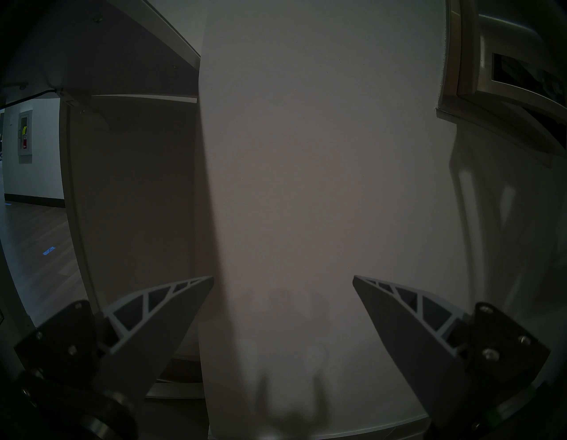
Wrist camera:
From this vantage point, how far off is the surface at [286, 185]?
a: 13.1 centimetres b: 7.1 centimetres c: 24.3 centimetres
c
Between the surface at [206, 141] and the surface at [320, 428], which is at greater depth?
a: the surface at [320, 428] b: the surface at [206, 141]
a
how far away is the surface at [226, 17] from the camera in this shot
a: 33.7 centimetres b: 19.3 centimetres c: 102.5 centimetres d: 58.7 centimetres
b
